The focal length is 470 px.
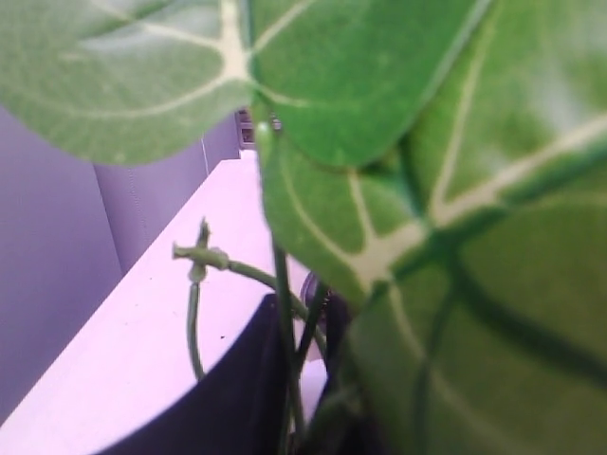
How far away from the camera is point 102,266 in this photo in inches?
40.47

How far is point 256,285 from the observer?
1.524ft

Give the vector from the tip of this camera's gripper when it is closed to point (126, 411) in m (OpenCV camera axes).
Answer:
(-0.125, 0.113, 0.214)

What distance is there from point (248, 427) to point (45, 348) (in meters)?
0.93

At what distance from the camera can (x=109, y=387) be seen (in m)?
0.36

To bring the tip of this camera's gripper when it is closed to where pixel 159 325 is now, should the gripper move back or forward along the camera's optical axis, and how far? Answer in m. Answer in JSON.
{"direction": "forward", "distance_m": 0.299}

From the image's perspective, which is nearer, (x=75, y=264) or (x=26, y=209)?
(x=26, y=209)

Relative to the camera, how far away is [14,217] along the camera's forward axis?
0.77 metres

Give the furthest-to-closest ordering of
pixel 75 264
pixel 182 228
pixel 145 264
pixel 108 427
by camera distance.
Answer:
1. pixel 75 264
2. pixel 182 228
3. pixel 145 264
4. pixel 108 427

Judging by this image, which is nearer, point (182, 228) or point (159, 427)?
point (159, 427)

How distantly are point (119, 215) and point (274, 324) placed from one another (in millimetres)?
1120

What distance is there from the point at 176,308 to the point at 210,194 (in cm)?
28.2

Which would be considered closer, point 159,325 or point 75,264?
point 159,325

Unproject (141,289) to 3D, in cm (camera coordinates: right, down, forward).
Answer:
(-16.3, 8.4, 47.7)

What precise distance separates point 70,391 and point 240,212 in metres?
0.32

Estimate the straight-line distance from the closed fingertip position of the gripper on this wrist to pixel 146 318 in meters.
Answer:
0.35

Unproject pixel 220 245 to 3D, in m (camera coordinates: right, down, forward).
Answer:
(-0.096, 0.045, 0.550)

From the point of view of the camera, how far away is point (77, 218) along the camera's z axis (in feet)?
3.09

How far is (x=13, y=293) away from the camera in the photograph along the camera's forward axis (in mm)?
769

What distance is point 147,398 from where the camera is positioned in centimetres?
34.3

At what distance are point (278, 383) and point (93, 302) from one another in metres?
1.02

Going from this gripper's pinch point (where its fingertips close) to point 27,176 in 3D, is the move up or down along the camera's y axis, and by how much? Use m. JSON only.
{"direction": "up", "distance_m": 0.082}

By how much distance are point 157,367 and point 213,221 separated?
0.867 feet

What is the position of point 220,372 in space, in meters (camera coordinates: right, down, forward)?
(-0.014, 0.029, 0.081)

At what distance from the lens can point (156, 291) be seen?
1.545ft

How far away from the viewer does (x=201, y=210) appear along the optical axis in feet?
2.12

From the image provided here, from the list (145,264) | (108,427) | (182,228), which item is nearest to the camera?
(108,427)
